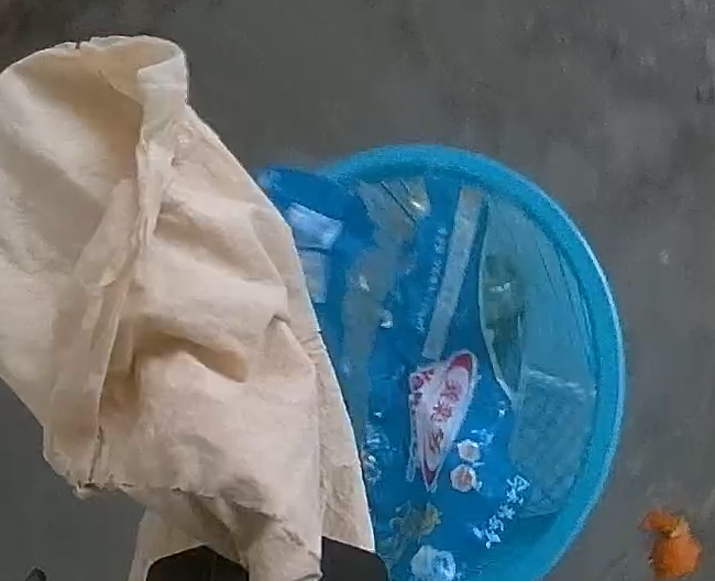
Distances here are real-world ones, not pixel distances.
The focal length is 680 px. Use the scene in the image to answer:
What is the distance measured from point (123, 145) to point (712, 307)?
437mm

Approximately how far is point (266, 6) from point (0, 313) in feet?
2.46

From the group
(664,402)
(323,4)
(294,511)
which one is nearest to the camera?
(294,511)

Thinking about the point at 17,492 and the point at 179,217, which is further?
the point at 17,492

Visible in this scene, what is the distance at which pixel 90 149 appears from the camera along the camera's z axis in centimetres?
10.1

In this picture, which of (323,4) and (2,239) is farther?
(323,4)

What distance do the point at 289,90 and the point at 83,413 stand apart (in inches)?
25.44

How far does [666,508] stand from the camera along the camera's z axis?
0.40m

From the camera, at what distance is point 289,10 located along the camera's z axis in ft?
2.41

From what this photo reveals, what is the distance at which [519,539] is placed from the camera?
0.27 metres

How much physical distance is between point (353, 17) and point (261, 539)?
67.4cm

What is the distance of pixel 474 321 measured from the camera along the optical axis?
31.1cm

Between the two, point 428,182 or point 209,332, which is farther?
point 428,182

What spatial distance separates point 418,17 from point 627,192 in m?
0.28

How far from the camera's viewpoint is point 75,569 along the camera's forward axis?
26.61 inches

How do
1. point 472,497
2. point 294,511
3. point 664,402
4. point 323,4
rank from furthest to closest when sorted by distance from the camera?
point 323,4
point 664,402
point 472,497
point 294,511

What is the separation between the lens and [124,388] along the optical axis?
3.67 inches

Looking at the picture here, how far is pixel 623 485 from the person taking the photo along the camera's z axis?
0.42 metres

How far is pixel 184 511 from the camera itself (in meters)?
0.09

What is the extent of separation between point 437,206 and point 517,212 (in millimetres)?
40

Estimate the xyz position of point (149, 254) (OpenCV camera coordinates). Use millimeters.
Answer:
(-31, -5, 95)

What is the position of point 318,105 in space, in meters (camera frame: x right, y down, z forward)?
(-0.037, -0.189, 0.666)

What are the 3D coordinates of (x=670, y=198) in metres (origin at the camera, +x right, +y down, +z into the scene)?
(0.237, -0.071, 0.463)
